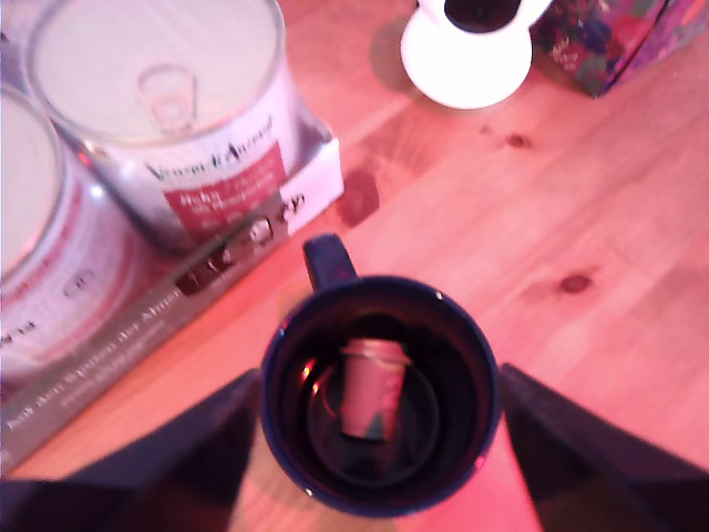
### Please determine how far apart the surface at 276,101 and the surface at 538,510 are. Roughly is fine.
My estimate is 165mm.

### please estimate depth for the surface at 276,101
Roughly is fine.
200mm.

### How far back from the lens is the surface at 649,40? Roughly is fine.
The depth is 302mm.

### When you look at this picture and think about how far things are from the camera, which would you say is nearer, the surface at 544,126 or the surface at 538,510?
The surface at 538,510 is the nearer one.

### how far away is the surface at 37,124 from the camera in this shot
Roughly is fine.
Close to 180mm.

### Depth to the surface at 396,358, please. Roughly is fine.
Its depth is about 223mm.

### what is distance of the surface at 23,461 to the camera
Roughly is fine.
245mm, roughly.

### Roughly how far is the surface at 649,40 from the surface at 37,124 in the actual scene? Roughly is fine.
Around 325mm.

